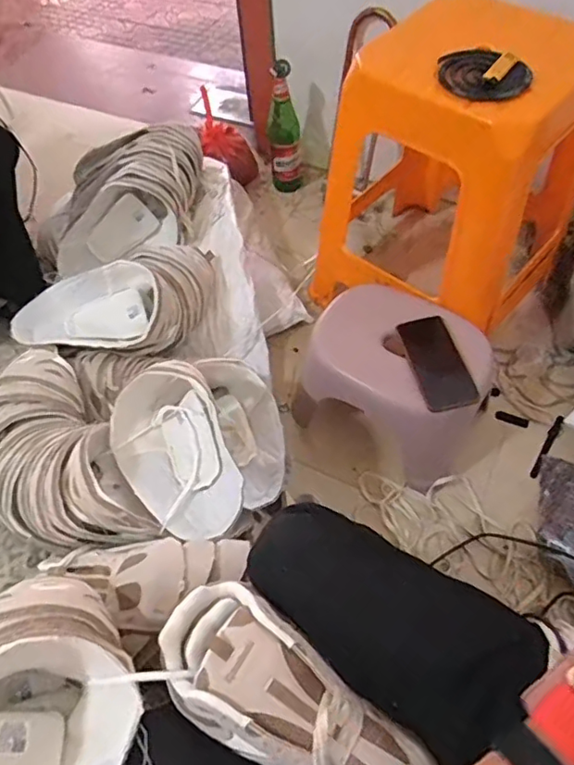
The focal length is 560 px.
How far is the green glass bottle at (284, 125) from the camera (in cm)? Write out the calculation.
Edges: (279, 59), (286, 193)
Real span: about 30.4 cm
Span in pixels = sqrt((286 - 279)^2 + (193 - 59)^2) = 134 px
Depth = focal length * real span / span in pixels = 560 * 30.4 / 134 = 127.0 cm
